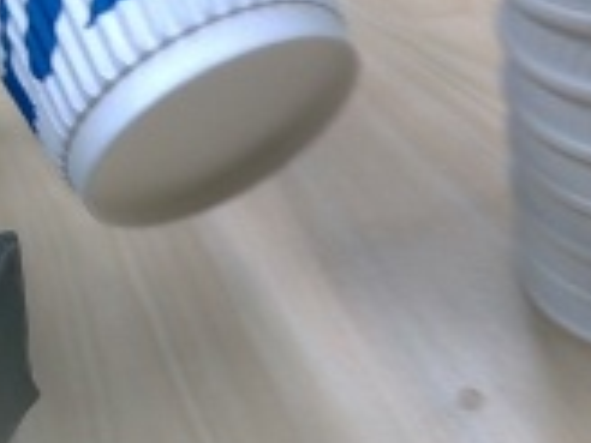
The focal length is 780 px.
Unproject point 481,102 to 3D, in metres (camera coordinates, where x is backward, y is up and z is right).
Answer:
(-0.287, 0.043, 0.067)

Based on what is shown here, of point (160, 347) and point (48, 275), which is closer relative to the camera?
point (160, 347)

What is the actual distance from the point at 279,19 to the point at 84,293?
166 millimetres

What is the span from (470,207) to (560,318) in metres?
0.055

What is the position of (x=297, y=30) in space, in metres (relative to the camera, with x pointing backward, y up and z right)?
(-0.122, 0.030, 0.000)

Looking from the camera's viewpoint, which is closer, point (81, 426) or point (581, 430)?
point (581, 430)

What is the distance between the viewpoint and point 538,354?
0.202m

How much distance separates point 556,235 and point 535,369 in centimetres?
3.6

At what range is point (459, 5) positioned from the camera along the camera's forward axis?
1.124ft

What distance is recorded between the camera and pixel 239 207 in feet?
0.903

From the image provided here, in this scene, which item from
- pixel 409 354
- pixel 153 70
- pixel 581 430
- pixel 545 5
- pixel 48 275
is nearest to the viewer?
pixel 153 70

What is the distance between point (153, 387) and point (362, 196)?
0.094m

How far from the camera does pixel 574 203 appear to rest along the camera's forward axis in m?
0.173

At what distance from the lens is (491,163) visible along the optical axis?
26.1 cm

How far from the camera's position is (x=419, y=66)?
0.315 meters

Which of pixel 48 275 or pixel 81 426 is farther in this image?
pixel 48 275

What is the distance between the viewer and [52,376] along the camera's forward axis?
0.776 ft

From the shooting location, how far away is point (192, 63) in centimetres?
11.6

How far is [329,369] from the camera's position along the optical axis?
0.214 meters

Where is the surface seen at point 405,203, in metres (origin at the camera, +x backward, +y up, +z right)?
(-0.257, 0.006, 0.035)

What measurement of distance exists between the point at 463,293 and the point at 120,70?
0.136m

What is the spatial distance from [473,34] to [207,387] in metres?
0.187

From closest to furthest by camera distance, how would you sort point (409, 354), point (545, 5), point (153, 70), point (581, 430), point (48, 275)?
point (153, 70)
point (545, 5)
point (581, 430)
point (409, 354)
point (48, 275)
